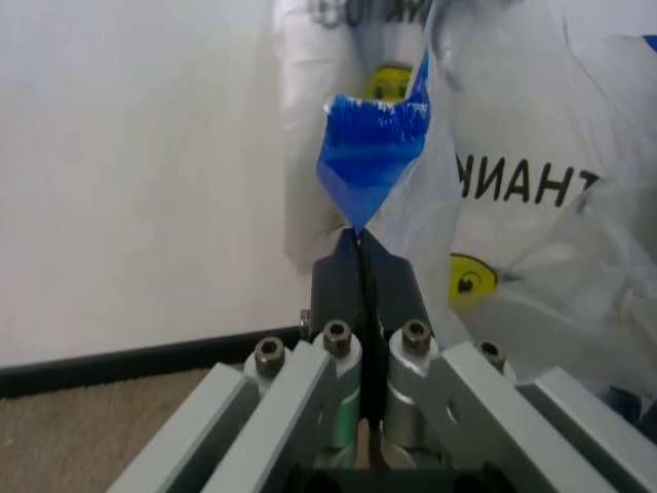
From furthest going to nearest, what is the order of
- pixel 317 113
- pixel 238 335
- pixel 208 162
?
pixel 238 335 > pixel 208 162 > pixel 317 113

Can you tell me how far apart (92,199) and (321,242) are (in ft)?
1.064

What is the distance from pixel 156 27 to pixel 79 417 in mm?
491

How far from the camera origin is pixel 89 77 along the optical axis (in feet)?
1.320

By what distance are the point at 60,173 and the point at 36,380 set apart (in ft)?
1.036

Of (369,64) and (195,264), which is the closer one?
(369,64)

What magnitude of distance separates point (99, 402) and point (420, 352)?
67.0 centimetres

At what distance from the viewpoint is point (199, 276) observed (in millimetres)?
543

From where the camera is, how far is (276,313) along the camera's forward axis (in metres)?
0.599

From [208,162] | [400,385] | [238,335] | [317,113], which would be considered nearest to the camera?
[400,385]

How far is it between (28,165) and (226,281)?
28.3cm

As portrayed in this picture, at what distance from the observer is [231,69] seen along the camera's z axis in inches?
16.74

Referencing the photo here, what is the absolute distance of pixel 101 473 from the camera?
496 mm

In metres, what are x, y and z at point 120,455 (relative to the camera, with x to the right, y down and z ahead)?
(-0.321, 0.241, 0.515)

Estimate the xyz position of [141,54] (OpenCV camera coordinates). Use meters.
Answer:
(-0.225, -0.177, 0.402)

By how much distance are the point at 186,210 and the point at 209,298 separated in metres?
0.128

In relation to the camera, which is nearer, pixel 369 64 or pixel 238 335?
pixel 369 64

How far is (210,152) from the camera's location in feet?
1.522

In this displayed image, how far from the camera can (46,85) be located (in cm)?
39.9

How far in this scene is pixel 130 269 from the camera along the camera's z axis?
1.697 feet

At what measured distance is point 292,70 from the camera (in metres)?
0.367

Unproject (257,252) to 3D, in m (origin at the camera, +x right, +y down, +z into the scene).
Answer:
(-0.112, 0.004, 0.541)
